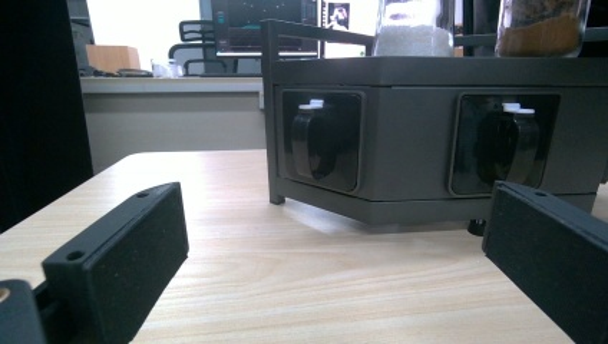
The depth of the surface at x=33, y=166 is 1.19 meters.
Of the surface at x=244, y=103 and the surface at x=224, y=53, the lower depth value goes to the surface at x=244, y=103.
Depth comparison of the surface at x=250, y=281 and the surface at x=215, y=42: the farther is the surface at x=215, y=42.
